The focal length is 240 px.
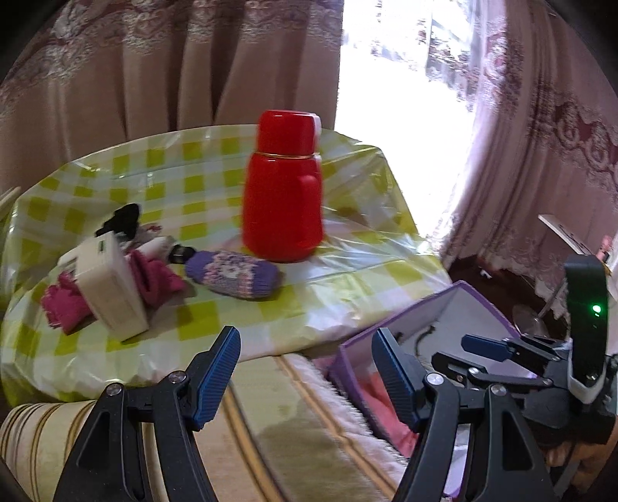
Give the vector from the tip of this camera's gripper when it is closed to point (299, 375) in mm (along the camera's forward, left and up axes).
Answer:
(86, 6, -72)

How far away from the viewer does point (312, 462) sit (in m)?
0.119

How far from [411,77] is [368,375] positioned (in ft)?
3.580

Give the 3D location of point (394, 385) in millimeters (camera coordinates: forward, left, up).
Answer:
(81, -35, -47)

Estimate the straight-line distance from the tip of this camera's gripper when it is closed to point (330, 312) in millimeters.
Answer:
192

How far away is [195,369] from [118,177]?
27.17 inches

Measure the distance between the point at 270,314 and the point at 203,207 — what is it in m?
0.347

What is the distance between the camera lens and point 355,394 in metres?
0.224

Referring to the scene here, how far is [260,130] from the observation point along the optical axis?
29.3cm

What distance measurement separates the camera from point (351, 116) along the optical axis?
0.763m

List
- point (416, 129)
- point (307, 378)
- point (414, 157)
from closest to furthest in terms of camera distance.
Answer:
point (307, 378), point (416, 129), point (414, 157)

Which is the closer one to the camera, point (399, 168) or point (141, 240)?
point (141, 240)

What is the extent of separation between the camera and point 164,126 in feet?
1.682

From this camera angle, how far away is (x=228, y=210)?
506 mm

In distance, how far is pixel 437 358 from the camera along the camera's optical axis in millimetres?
167

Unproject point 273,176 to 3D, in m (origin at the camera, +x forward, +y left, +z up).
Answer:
(0.306, 0.043, 0.121)

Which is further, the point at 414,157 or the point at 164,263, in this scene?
the point at 414,157

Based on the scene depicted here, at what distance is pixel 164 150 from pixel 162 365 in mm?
585

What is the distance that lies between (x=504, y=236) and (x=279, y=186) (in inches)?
68.50

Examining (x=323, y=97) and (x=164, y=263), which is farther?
(x=323, y=97)

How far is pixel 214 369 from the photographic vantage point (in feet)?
0.268

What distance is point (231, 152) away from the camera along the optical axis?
0.610 m

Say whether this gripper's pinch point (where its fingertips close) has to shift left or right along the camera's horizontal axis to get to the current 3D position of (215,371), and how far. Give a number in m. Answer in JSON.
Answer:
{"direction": "left", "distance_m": 0.035}

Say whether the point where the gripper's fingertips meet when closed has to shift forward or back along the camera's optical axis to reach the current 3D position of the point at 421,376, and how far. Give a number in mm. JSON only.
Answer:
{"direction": "back", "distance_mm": 55}

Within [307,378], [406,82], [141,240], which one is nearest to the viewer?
[307,378]

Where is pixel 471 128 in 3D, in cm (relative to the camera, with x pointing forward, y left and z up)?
(80.0, -80.2, 66.2)

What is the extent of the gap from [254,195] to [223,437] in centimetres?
29.9
